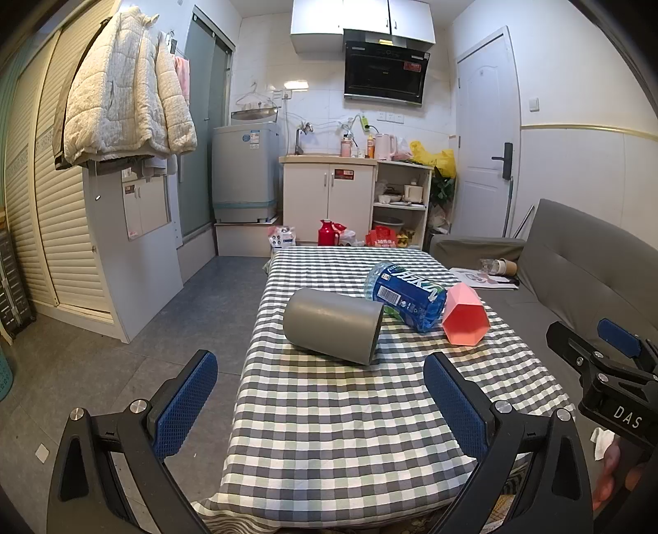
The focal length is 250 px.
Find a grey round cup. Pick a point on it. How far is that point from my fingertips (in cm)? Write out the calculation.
Where the fingertips would meet: at (319, 347), depth: about 13.1 cm
Grey round cup: at (334, 331), depth: about 25.4 cm
Ahead = object depth - fingertip depth = 25.4 - 13.1 = 12.3 cm
Right of the fingertips: about 1.5 cm
Down from the fingertips: about 1.6 cm
Total distance = sqrt(ahead^2 + right^2 + down^2) = sqrt(12.3^2 + 1.5^2 + 1.6^2) = 12.5 cm
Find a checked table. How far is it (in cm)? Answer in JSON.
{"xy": [350, 419], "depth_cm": 20.7}
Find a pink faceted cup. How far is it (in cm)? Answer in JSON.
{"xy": [466, 314], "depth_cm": 28.7}
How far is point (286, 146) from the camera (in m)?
2.070
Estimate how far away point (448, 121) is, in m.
1.861
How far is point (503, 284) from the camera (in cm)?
92.9
